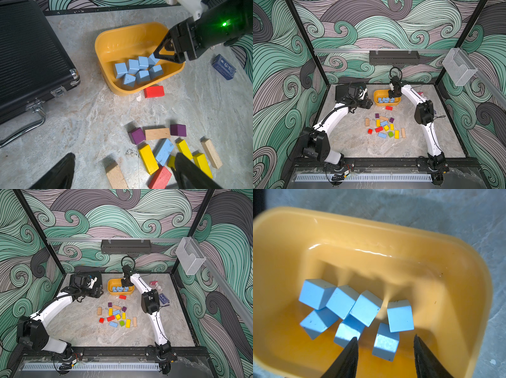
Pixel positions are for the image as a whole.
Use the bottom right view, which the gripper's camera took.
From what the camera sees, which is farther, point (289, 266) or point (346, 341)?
point (289, 266)

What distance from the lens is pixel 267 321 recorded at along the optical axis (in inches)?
5.62

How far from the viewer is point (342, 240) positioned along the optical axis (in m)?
0.159

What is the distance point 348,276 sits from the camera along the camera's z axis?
166 mm

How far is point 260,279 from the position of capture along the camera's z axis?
13.6 centimetres

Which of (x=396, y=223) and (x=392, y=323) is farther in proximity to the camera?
(x=396, y=223)

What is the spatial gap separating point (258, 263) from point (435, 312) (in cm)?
23.4

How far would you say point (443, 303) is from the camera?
0.148 meters

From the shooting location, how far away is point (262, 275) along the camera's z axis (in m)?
0.137

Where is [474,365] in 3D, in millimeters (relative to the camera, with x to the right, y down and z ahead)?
(87, 71, 95)

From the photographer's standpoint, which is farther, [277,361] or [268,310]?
[268,310]

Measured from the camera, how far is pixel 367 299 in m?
0.136

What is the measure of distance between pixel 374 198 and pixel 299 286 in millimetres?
172

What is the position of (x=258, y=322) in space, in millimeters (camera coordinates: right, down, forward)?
(-146, 44, 135)

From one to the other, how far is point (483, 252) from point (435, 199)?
97mm

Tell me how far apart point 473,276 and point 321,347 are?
19.7 centimetres

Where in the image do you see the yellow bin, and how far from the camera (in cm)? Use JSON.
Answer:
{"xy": [278, 237], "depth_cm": 14.0}

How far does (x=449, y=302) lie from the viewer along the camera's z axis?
13.7cm
